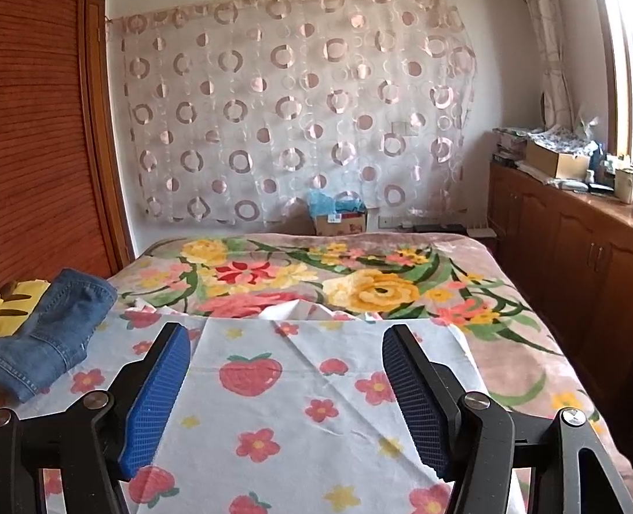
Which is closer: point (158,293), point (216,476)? point (216,476)
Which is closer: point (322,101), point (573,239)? point (573,239)
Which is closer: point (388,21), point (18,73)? point (18,73)
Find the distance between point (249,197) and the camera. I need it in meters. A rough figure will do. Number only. 2.1
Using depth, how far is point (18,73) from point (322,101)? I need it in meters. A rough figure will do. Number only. 1.6
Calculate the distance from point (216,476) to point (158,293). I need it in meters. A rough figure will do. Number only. 0.9
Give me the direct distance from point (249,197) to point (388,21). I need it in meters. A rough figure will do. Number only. 1.3
